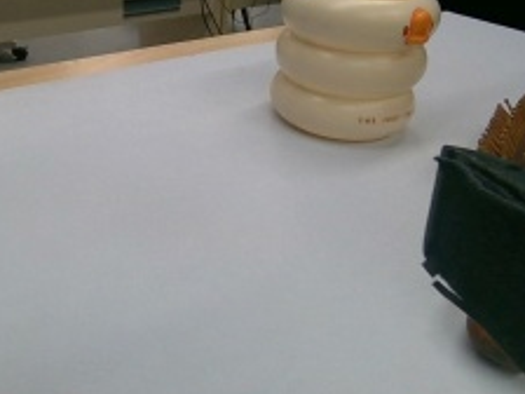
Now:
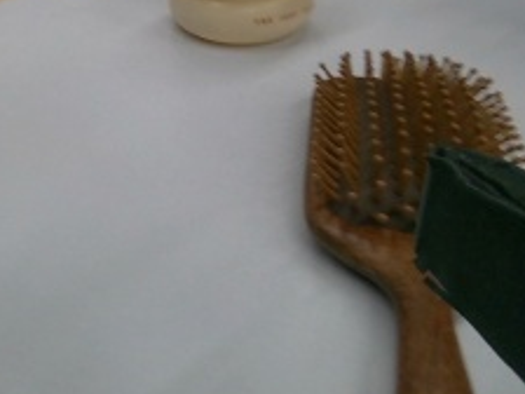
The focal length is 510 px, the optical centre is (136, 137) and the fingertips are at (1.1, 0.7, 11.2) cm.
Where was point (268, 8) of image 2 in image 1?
[369, 108]
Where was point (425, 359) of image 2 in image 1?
out of view
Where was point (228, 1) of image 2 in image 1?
[331, 97]
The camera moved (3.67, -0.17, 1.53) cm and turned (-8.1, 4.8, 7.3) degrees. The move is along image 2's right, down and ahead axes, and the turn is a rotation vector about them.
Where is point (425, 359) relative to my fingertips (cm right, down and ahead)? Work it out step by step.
Match in image 1: out of view, so can't triangulate
Depth: about 14.6 cm
Right of the camera: about 8.4 cm
Down from the camera: about 6.5 cm
From the fingertips = (right, down, depth) - fingertips = (8.4, 6.5, 14.6) - (1.1, 0.7, 11.2) = (7.3, 5.8, 3.4) cm
Would closing now pinch that exact spot? no
